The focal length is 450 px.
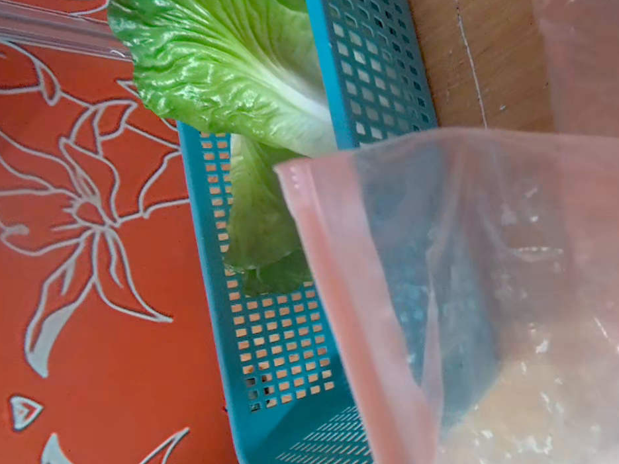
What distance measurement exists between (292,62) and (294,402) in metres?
0.273

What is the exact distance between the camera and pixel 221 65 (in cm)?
29.4

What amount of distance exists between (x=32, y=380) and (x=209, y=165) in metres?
0.427

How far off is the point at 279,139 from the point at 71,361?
0.547 meters

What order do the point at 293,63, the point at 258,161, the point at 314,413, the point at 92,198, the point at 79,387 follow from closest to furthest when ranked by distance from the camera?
the point at 293,63 < the point at 258,161 < the point at 314,413 < the point at 79,387 < the point at 92,198

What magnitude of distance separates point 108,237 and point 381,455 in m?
0.737

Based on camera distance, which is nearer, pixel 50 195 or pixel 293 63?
pixel 293 63

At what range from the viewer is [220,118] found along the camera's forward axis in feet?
1.035

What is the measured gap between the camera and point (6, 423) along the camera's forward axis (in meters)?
0.662

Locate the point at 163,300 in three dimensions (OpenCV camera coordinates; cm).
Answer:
(-21.9, 10.5, 76.9)

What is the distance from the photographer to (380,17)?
28.5 centimetres

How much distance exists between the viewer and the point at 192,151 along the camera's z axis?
0.464m

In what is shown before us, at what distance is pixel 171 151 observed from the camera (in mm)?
818

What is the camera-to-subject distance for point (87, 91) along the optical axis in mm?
781

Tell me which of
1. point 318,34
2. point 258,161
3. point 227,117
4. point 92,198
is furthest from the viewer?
point 92,198

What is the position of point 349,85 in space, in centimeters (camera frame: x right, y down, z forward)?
(2.3, -6.9, 23.8)

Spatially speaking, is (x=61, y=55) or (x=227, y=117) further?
(x=61, y=55)

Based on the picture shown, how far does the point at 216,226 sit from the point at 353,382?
37.3 cm

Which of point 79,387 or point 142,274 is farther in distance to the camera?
point 142,274

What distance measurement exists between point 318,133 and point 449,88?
0.091 m

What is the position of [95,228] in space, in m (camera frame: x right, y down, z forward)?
(-0.302, 0.002, 0.750)

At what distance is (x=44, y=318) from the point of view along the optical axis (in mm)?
702

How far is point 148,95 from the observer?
312mm
